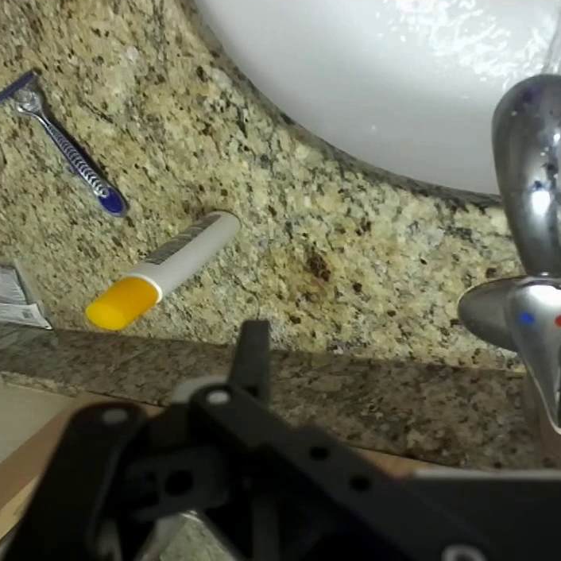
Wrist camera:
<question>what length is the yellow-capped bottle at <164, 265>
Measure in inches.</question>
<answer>Maybe 4.6 in.</answer>
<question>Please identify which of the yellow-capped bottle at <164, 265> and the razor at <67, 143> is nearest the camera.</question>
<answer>It looks like the yellow-capped bottle is nearer.</answer>
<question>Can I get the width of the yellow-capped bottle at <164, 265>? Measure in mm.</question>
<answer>Somewhere near 29 mm.</answer>
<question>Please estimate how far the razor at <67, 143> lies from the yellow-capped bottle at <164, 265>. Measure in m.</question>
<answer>~0.170 m</answer>
